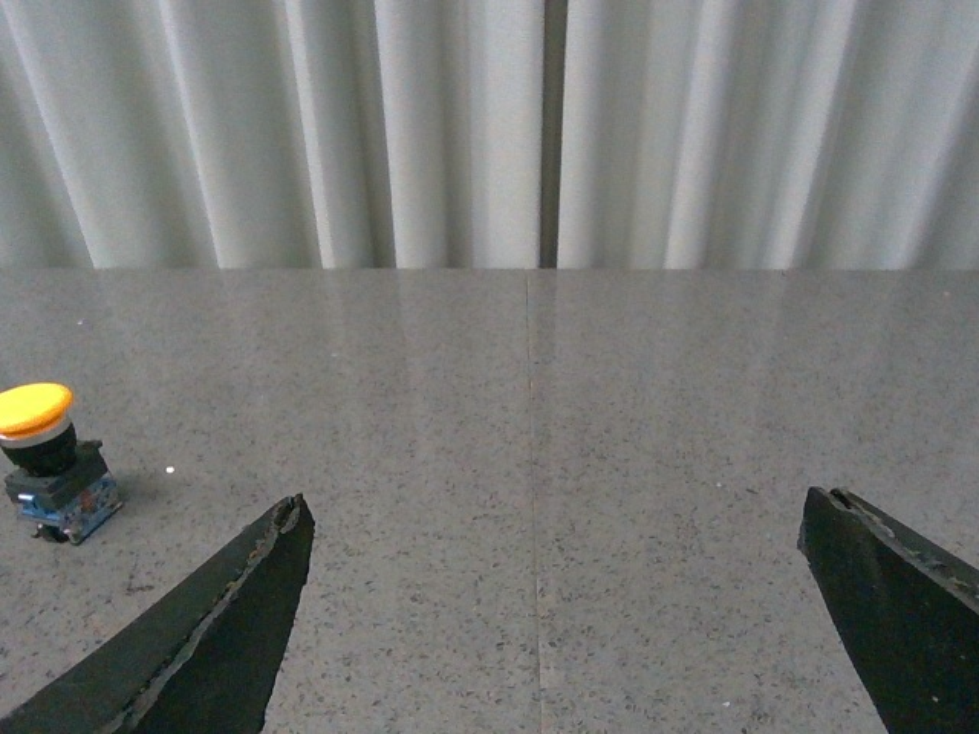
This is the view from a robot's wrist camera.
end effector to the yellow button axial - 165 millimeters
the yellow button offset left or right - 228 millimeters left
